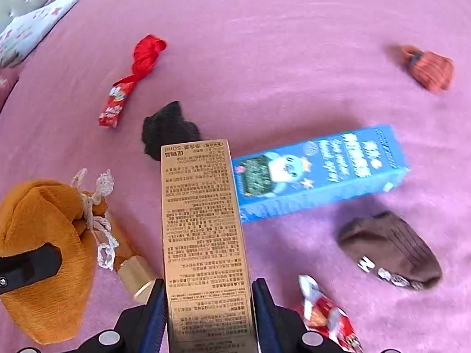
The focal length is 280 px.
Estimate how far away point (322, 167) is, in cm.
20.6
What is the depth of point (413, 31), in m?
0.275
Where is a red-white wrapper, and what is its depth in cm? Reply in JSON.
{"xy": [327, 315], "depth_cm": 16.7}
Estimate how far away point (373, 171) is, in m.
0.190
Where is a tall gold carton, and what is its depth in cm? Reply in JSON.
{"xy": [205, 239], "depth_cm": 12.0}
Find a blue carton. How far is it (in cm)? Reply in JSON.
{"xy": [318, 170], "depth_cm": 20.7}
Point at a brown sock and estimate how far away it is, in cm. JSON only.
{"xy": [390, 251], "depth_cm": 19.0}
